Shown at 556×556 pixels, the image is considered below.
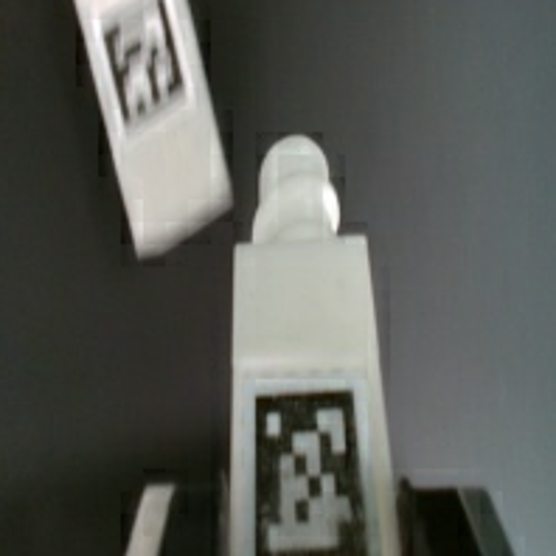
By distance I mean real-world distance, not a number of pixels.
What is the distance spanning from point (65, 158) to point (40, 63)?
0.83 inches

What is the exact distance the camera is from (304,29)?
167 millimetres

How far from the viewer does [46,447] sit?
164 mm

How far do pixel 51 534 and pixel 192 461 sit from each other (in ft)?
0.174

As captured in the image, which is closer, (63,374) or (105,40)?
(105,40)

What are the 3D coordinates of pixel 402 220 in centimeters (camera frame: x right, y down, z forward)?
(4.8, -1.2, 17.0)

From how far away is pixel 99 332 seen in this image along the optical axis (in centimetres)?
16.5

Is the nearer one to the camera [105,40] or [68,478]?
[105,40]

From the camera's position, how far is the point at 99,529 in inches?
6.54

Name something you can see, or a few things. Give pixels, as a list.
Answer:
- leg (307, 341)

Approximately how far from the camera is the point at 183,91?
138 millimetres

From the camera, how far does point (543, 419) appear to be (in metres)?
0.174

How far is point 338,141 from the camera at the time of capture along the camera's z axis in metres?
0.168

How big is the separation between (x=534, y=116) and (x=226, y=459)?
14.0 cm

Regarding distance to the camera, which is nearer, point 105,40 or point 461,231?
point 105,40

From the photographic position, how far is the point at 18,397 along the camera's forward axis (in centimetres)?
16.3

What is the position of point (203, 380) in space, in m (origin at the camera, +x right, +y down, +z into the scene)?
(-0.028, 0.022, 0.168)

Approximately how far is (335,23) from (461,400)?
0.312ft
